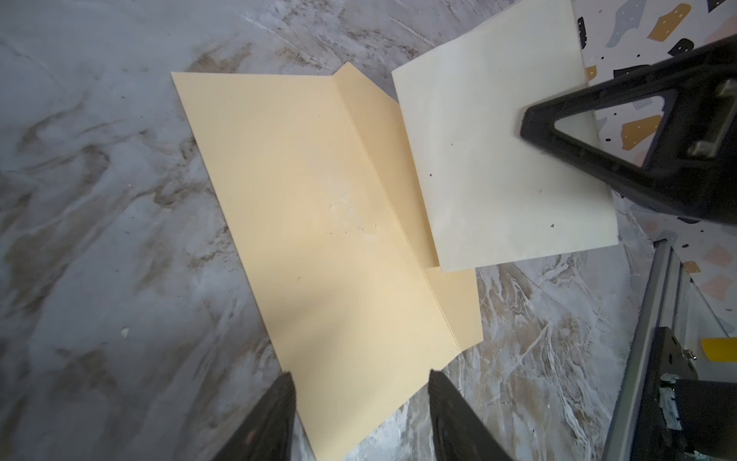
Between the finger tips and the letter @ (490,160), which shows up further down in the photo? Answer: the finger tips
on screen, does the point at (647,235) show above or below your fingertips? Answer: above
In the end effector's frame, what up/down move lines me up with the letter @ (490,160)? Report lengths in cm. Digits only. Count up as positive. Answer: 6.0
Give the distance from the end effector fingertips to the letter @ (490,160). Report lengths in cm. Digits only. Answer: 13.9
